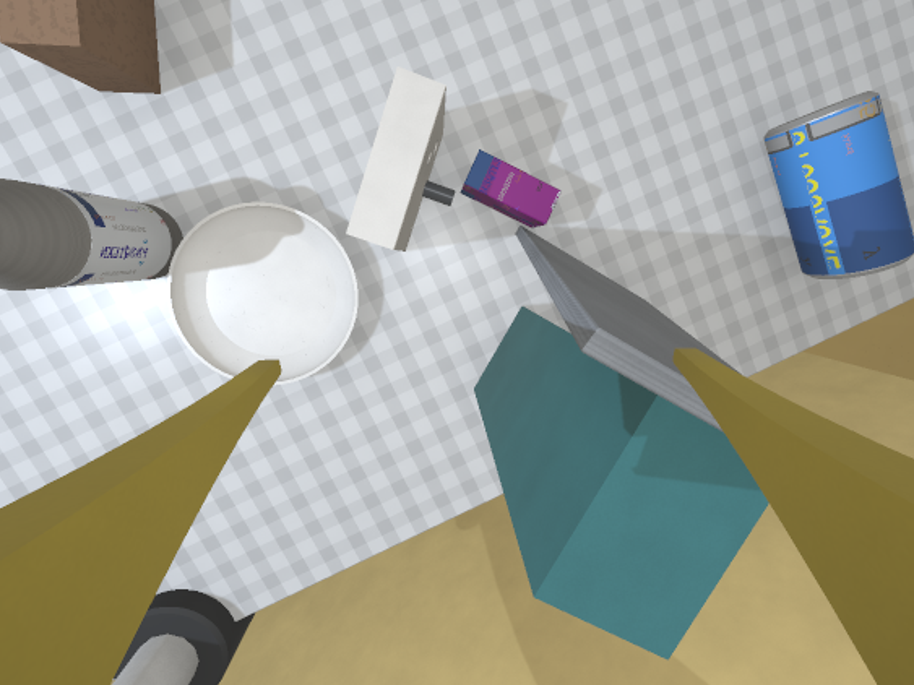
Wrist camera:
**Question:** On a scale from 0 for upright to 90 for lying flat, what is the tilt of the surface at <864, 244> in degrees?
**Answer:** 57

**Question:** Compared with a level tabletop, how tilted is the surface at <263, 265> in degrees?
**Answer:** 0

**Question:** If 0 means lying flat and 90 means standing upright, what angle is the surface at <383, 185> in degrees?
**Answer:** 0

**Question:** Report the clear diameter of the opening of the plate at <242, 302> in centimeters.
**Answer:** 13.0

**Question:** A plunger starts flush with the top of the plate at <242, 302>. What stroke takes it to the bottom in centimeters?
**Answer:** 1.4

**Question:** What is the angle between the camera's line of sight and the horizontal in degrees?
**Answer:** 78

